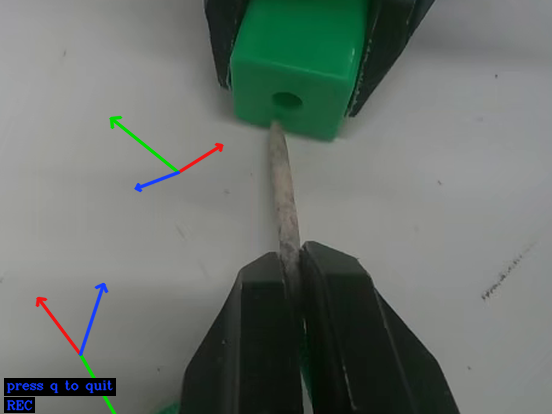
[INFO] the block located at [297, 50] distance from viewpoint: 0.103m
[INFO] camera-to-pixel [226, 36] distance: 0.108m
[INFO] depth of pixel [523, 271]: 0.117m
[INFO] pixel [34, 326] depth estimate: 0.107m
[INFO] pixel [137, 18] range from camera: 0.137m
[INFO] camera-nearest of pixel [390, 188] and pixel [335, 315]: pixel [335, 315]
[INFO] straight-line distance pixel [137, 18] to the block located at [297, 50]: 0.059m
